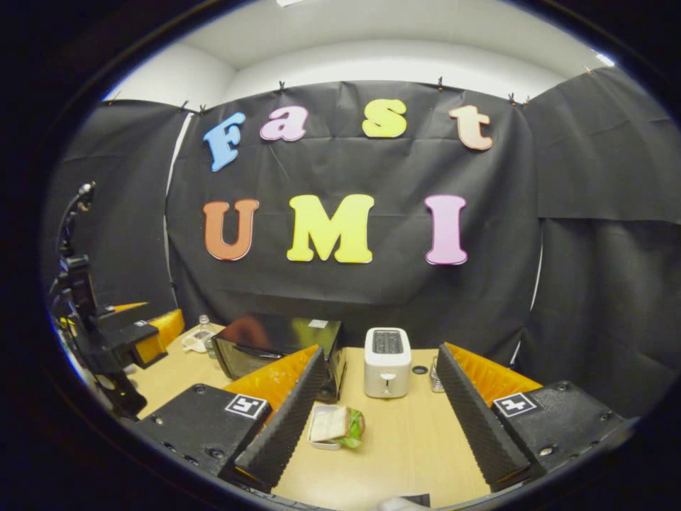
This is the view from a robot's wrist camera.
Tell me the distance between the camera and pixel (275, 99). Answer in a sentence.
I'd say 0.896 m.
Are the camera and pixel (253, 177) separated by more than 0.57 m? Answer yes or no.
Yes
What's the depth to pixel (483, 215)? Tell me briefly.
0.744 m, roughly.
